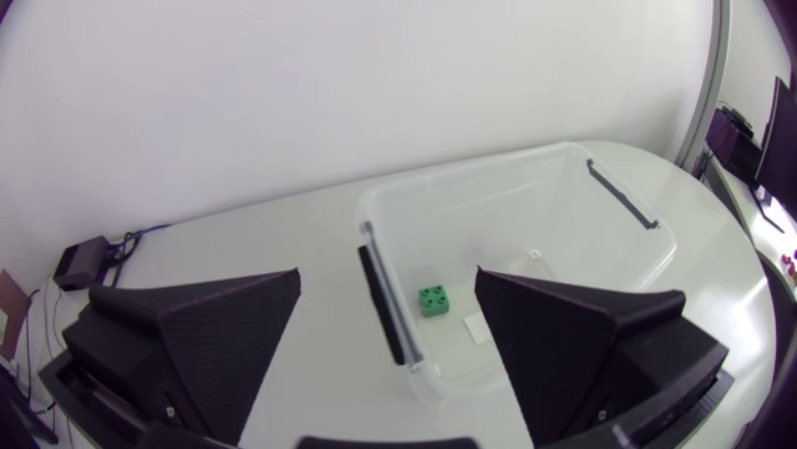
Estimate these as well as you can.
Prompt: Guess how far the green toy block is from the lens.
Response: approx. 33.0 cm

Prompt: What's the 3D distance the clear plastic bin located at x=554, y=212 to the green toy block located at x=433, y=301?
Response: approx. 20.4 cm

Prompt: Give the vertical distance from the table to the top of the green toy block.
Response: approx. 2.5 cm

